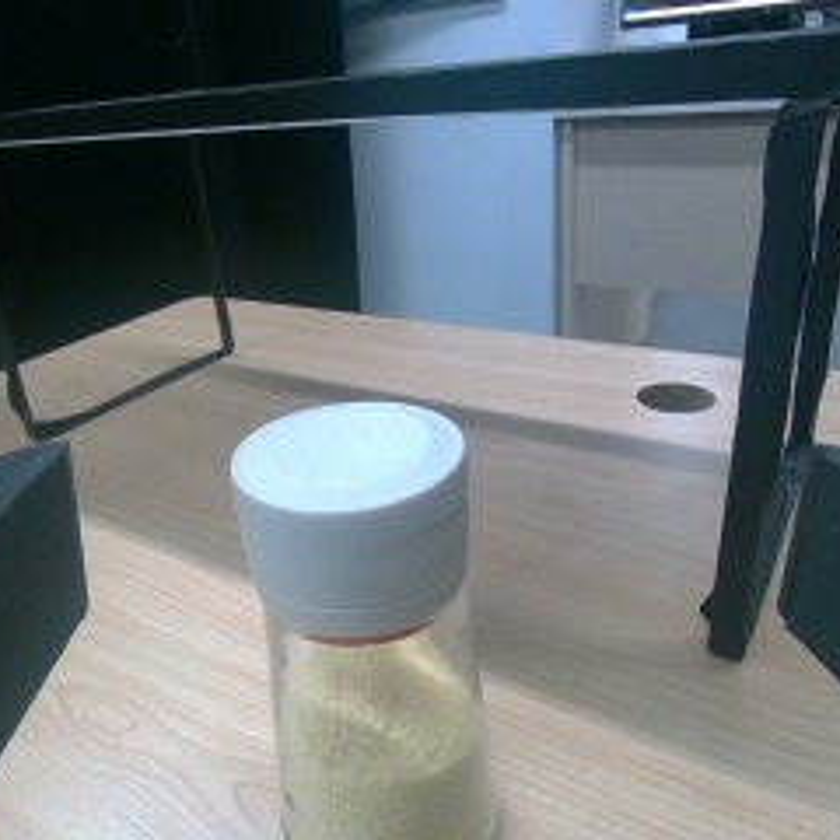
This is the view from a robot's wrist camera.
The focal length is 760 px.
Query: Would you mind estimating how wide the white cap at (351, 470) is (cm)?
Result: Around 6.1 centimeters, I'd say.
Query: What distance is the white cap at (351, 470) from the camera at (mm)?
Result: The camera is 207 millimeters from the white cap at (351, 470).
